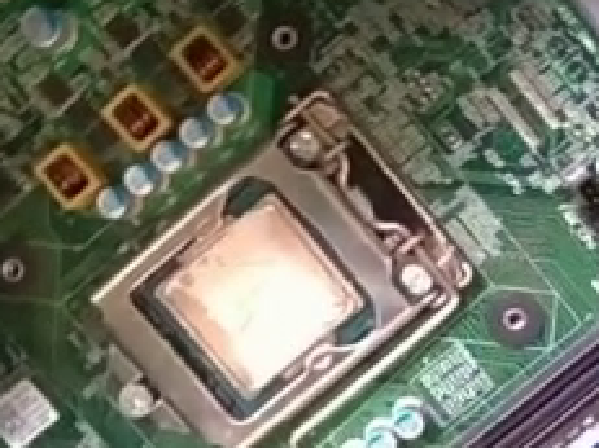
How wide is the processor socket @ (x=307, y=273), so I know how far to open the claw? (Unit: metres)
0.05 m.

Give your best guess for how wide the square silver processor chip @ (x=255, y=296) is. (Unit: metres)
0.03 m.

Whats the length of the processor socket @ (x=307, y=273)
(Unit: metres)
0.07 m.

